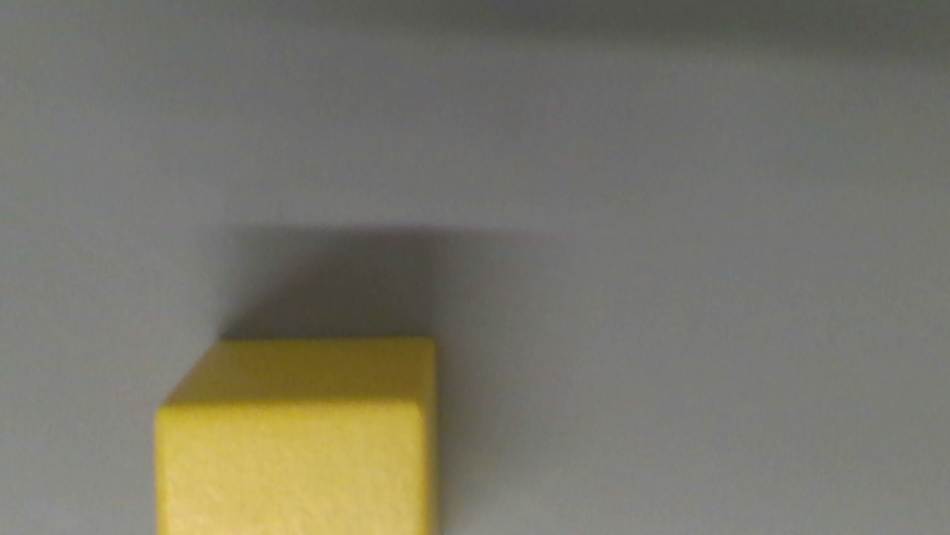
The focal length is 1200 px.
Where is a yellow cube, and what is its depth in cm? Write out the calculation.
Location: (292, 443)
Opposite edges: (158, 476), (433, 476)
Size in pixels = 433 - 158 = 275 px
Actual size ~ 4.3 cm
Depth = focal length * actual size / size in pixels = 1200 * 4.3 / 275 = 18.8 cm
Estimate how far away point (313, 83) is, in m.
0.229
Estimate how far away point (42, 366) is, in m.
0.235
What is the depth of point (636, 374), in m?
0.234
